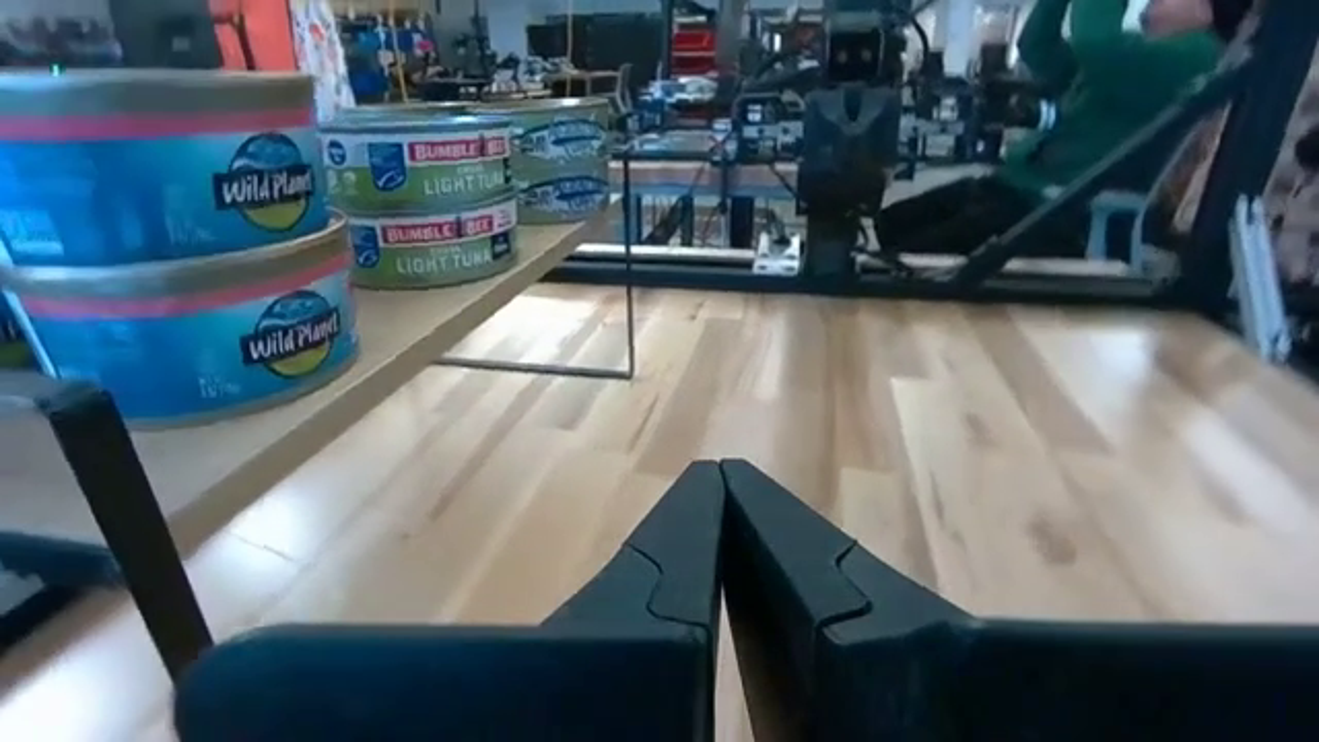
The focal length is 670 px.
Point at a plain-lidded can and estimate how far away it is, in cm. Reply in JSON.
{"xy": [161, 157], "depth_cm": 14.7}
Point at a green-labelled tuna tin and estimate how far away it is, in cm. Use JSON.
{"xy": [423, 250], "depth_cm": 27.2}
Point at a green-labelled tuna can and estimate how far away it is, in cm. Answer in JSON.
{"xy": [561, 124], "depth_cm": 38.0}
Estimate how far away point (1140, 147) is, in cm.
60.1
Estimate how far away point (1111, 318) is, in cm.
64.7
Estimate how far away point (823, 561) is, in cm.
7.0
